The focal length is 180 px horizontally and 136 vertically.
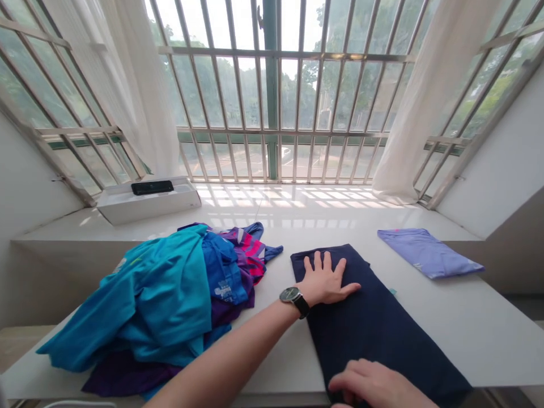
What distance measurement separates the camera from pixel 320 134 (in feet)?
3.303

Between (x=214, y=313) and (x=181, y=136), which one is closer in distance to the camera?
(x=214, y=313)

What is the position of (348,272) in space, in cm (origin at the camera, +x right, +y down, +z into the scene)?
(19.0, 22.3, 41.1)

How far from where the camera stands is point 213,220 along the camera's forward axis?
1.677 metres

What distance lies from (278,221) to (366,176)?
858 millimetres

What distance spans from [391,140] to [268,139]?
707 millimetres

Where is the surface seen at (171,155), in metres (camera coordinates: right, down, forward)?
(-0.557, -0.364, 1.068)

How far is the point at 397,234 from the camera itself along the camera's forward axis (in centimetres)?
53.0

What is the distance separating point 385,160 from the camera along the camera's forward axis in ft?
3.001

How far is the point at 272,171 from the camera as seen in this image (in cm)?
124.4

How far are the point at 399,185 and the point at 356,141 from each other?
0.434 m

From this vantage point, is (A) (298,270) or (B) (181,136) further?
(B) (181,136)

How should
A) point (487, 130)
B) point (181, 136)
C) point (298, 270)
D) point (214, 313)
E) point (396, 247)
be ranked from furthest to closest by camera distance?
point (181, 136) > point (487, 130) > point (396, 247) > point (298, 270) > point (214, 313)

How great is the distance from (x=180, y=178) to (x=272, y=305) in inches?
39.37

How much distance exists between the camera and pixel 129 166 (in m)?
1.256

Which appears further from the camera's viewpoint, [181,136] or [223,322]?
[181,136]

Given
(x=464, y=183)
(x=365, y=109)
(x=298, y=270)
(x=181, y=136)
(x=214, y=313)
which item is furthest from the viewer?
(x=181, y=136)

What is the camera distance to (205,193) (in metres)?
1.201

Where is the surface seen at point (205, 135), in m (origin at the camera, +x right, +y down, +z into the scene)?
(-0.379, -0.529, 1.083)

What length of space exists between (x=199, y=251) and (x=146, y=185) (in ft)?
2.504

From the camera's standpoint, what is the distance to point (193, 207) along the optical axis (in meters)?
0.962

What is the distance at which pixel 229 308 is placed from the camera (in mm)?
346

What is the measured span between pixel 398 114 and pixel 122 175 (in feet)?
5.318
